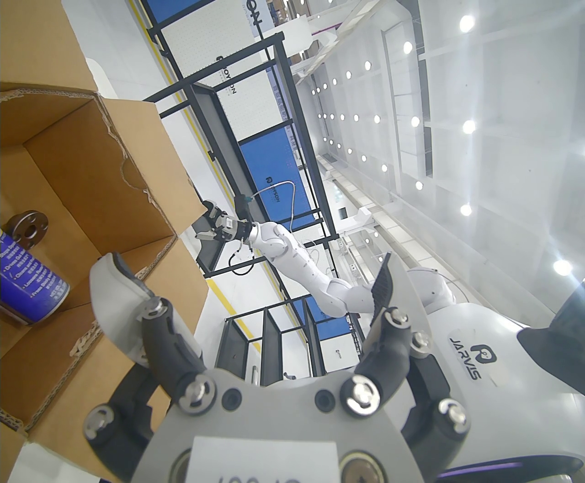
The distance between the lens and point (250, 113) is 267 cm.
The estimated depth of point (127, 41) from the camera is 175 cm.
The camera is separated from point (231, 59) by 67 cm.
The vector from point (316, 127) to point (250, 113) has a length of 456 cm.
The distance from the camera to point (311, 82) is 608 cm.
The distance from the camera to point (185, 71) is 240 cm.
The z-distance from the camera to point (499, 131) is 295 cm.
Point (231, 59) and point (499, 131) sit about 422 cm from each other.
